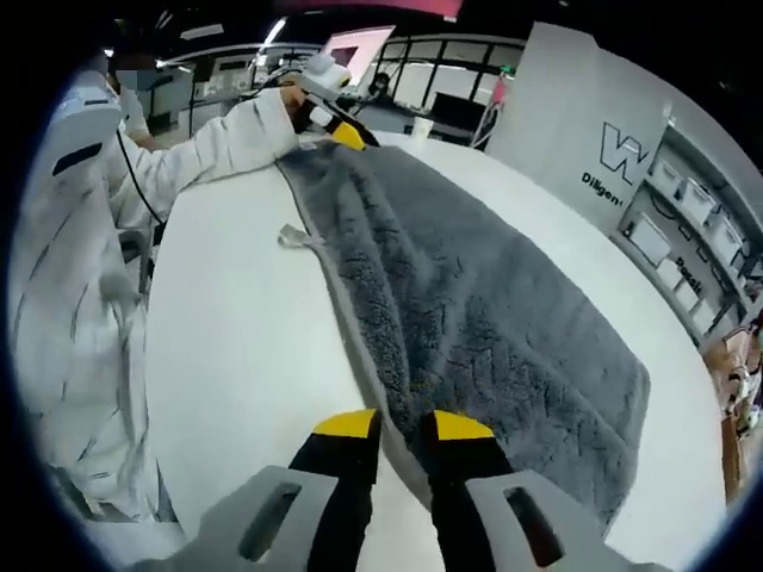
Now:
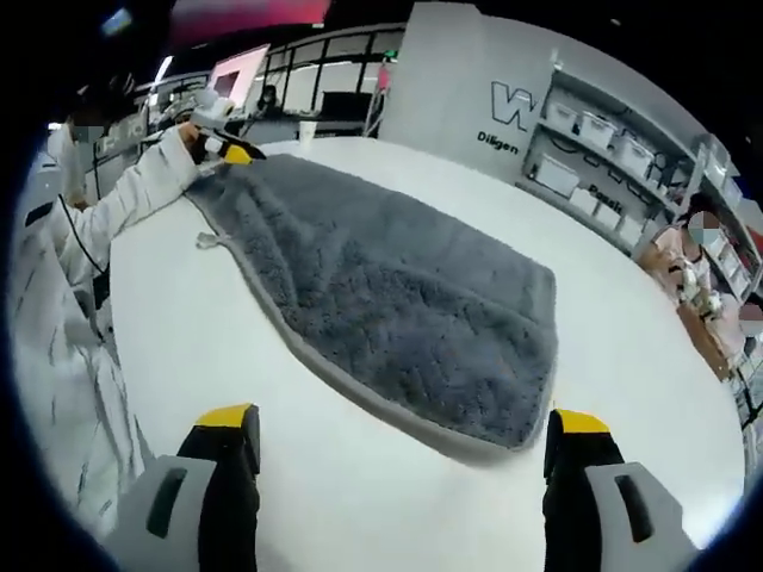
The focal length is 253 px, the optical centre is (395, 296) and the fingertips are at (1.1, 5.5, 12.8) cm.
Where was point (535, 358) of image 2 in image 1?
[616, 487]
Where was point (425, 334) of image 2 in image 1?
[536, 452]
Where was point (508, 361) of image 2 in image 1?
[596, 488]
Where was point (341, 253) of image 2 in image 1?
[464, 313]
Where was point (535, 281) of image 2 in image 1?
[636, 387]
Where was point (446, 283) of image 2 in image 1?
[570, 388]
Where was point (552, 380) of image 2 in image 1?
[619, 512]
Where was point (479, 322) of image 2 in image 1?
[587, 442]
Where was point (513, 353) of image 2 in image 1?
[602, 479]
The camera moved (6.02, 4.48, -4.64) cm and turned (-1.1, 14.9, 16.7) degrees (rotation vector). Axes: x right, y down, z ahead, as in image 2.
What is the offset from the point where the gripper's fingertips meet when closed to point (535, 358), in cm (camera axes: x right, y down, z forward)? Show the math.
Same point in image 1: (616, 487)
Lens distortion: too large to triangulate
Depth ≈ 19.0 cm
Right of the camera ≈ 12.1 cm
Down from the camera ≈ 5.3 cm
Offset = (right, down, depth) - fingertips = (12.1, 5.3, 19.0) - (1.1, 5.5, 12.8) = (11.0, -0.2, 6.2) cm
Between the fingers? no
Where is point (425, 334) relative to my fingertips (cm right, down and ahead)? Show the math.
Same point in image 1: (536, 452)
Lens distortion: too large to triangulate
Depth ≈ 19.2 cm
Right of the camera = (x - centre x) * depth / focal length = (425 - 395) * 19.2 / 253 = 2.3 cm
Down from the camera = (y - centre y) * depth / focal length = (334 - 296) * 19.2 / 253 = 2.9 cm
Offset = (right, down, depth) - fingertips = (2.3, 2.9, 19.2) - (1.1, 5.5, 12.8) = (1.2, -2.6, 6.4) cm
Between the fingers? no
